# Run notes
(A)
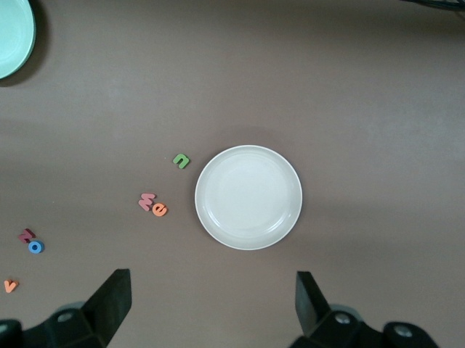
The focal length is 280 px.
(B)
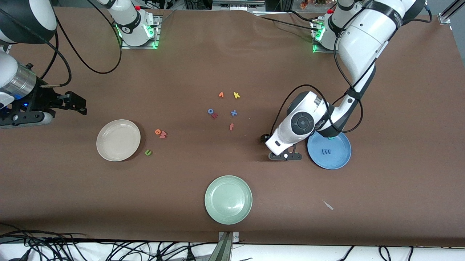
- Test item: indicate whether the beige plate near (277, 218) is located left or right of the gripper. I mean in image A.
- right
